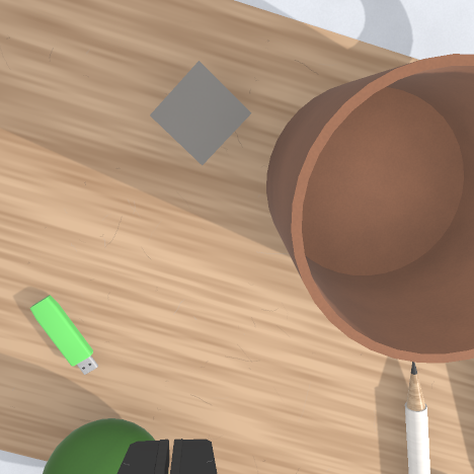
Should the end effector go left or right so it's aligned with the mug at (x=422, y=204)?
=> Right
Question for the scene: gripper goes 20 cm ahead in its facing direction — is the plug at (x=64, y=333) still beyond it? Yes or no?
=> No
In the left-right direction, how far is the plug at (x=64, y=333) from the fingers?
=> Left: 6.1 cm
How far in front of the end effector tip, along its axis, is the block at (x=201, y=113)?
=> About 9.7 cm
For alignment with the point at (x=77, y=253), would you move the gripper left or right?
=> Left
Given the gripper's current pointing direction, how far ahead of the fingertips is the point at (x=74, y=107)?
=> About 12.6 cm
